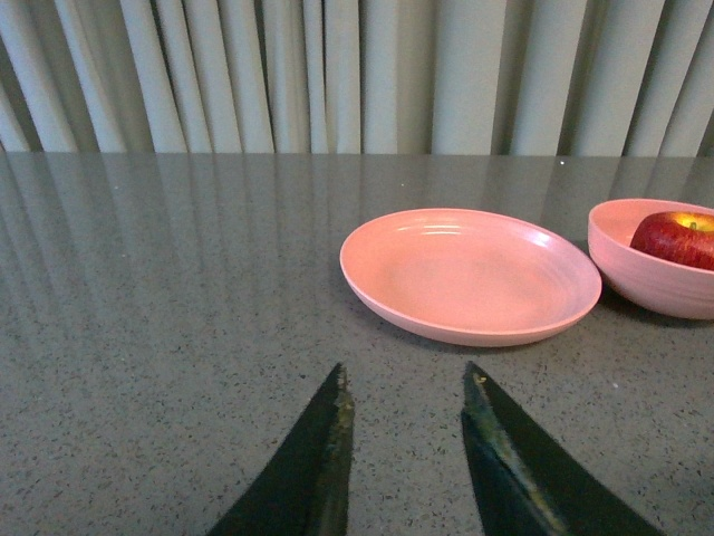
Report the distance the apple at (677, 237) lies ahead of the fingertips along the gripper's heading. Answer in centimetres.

20.3cm

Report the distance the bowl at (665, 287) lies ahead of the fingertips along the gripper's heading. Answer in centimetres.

16.9cm

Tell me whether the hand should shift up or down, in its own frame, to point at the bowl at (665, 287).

down

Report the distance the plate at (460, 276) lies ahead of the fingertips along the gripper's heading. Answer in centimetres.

24.1cm

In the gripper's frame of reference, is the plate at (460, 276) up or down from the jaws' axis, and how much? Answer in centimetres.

11.6cm down

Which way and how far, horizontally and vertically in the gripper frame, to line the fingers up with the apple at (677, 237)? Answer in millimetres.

216mm right / 62mm down

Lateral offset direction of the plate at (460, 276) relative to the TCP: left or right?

right

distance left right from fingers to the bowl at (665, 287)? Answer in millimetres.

194mm right

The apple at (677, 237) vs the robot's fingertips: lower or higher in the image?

higher

